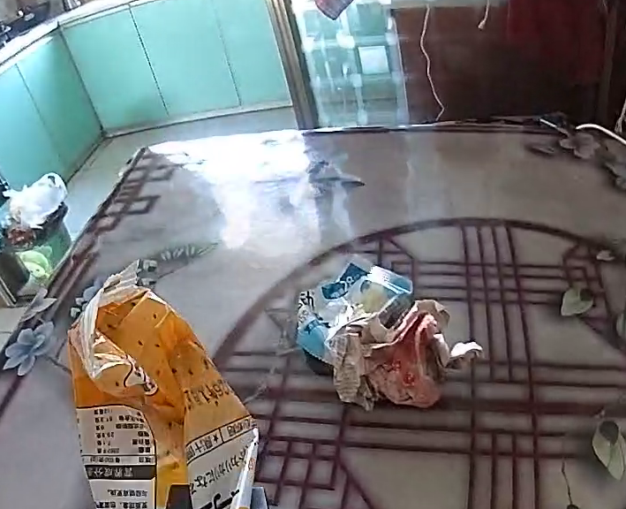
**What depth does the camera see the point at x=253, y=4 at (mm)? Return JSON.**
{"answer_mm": 2427}

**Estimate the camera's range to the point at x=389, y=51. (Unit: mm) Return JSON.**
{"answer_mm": 1146}

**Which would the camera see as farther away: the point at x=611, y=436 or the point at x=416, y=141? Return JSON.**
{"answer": "point at x=416, y=141"}

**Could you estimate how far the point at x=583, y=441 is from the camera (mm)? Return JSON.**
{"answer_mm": 314}

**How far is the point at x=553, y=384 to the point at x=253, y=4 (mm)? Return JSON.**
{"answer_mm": 2478}

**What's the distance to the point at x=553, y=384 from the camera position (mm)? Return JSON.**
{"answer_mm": 354}

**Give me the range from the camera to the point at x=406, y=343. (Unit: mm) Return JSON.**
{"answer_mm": 340}

